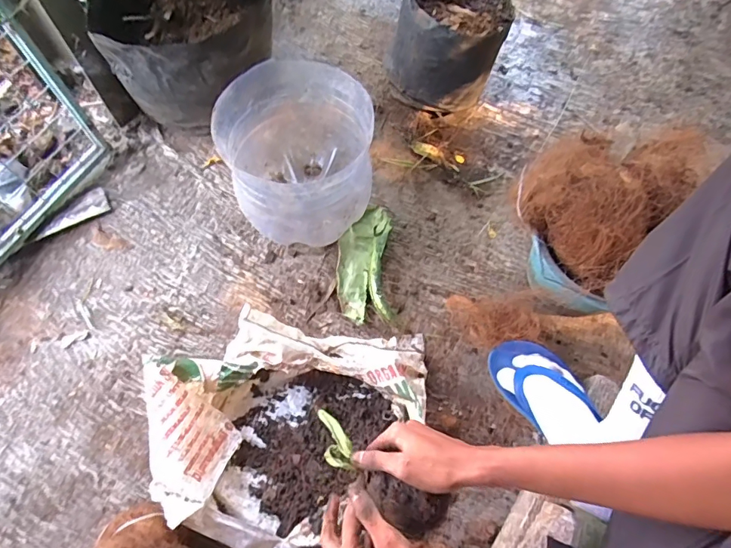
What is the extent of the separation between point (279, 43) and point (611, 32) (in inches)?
31.85

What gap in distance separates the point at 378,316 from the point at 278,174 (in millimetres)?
365

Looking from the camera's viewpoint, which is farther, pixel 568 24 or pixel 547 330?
pixel 568 24

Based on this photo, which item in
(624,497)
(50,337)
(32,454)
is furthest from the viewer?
(50,337)

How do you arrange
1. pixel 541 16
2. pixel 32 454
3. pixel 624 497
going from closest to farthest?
pixel 624 497 → pixel 32 454 → pixel 541 16

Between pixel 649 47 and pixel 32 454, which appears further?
pixel 649 47

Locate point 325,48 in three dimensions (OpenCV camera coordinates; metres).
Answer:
(-0.095, -0.542, 1.091)

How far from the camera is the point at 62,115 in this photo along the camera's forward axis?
3.173ft

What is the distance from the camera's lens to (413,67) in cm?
89.3

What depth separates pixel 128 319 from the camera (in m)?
0.80

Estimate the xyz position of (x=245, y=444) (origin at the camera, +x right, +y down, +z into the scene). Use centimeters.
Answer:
(-19.2, 27.3, 72.3)

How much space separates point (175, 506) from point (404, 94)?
845 mm

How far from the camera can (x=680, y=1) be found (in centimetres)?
118.1

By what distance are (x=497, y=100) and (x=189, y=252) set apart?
750 millimetres

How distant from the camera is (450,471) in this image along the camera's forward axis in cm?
44.4

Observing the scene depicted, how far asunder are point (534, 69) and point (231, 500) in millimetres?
1094

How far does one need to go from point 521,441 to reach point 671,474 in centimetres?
36.1

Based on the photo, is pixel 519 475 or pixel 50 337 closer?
pixel 519 475

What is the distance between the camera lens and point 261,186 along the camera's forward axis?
2.204 feet

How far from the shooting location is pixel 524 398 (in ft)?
2.22

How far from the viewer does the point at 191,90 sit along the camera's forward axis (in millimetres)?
793

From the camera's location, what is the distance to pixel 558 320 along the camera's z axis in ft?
2.69

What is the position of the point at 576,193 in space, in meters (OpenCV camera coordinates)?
(0.314, -0.120, 0.675)
